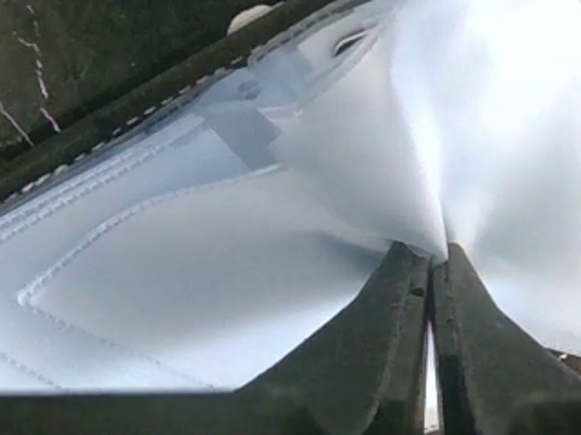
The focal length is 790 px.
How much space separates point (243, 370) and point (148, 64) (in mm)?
68

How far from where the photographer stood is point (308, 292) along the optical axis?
5.79 inches

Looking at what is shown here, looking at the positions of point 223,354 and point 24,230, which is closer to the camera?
point 24,230

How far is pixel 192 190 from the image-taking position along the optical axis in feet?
0.410

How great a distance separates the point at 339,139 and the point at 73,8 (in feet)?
0.132

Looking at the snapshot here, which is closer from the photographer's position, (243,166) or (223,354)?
(243,166)

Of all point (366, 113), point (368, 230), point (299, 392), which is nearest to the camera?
point (299, 392)

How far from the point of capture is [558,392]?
0.077m

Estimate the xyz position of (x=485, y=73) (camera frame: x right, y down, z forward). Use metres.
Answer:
(0.030, -0.022, 0.116)

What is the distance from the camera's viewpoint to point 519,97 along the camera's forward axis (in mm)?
120

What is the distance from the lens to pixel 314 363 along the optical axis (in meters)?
0.089

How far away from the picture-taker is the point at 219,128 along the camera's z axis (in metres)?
0.116

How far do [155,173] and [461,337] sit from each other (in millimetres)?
53

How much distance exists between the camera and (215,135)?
0.117 meters

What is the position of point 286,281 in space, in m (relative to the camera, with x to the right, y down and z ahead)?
(0.000, 0.011, 0.144)

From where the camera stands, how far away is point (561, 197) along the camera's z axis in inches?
5.33

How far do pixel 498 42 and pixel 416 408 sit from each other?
0.184ft

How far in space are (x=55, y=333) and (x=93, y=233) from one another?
2.4cm

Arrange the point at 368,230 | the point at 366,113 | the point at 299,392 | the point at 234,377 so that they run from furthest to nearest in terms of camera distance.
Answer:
the point at 234,377, the point at 368,230, the point at 366,113, the point at 299,392

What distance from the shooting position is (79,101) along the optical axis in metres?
0.119

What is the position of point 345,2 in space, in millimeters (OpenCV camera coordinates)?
(8, -30, 108)

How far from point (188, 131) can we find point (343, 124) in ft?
0.072
